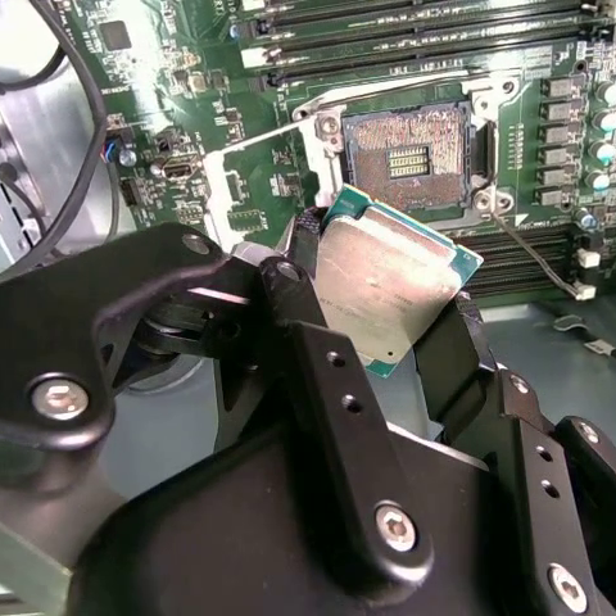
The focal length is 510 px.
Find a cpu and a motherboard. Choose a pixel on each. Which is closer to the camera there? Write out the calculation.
Cpu: at (390, 290), depth ≈ 14.9 cm
Motherboard: at (193, 78), depth ≈ 22.5 cm
Comparison: 14.9 < 22.5
Closer: cpu
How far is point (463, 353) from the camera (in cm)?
13.8
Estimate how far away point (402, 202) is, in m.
0.254
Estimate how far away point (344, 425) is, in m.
0.075
